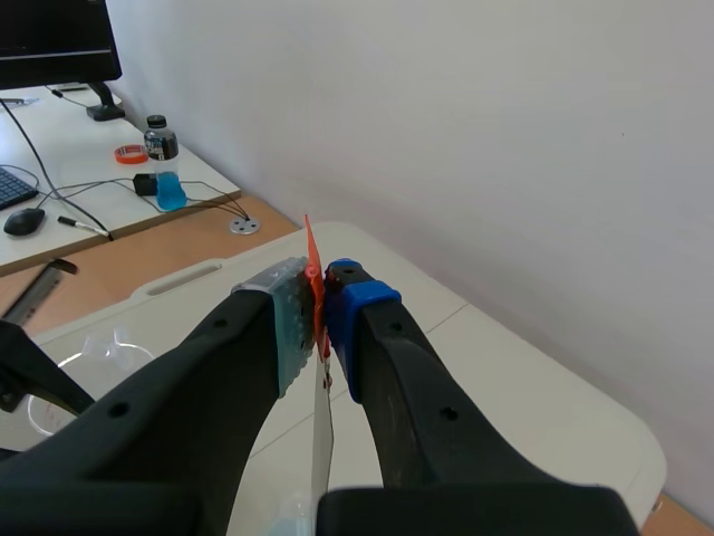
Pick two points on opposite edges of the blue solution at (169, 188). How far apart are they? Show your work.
Real span ≈ 9.0 cm
Opposite edges: (165, 172), (174, 208)
Apparent span = √((174 - 165)² + (208 - 172)²) = 37 px
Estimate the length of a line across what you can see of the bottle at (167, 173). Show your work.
Real span ≈ 22.1 cm
Opposite edges: (156, 115), (174, 209)
Apparent span = √((174 - 156)² + (209 - 115)²) = 96 px
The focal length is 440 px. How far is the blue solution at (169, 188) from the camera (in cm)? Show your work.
Distance from the camera = focal length · real span / apparent span = 440 · 9.0 / 37 = 107.0 cm
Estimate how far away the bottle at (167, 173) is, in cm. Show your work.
Distance from the camera = focal length · real span / apparent span = 440 · 22.1 / 96 = 101.3 cm
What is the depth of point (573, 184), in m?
0.570
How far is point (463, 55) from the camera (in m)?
0.608
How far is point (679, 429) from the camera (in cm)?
59.0
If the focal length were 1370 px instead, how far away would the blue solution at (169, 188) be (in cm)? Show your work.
Distance from the camera = focal length · real span / apparent span = 1370 · 9.0 / 37 = 333.2 cm
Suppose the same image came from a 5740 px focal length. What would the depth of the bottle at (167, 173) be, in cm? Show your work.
Distance from the camera = focal length · real span / apparent span = 5740 · 22.1 / 96 = 1321.4 cm
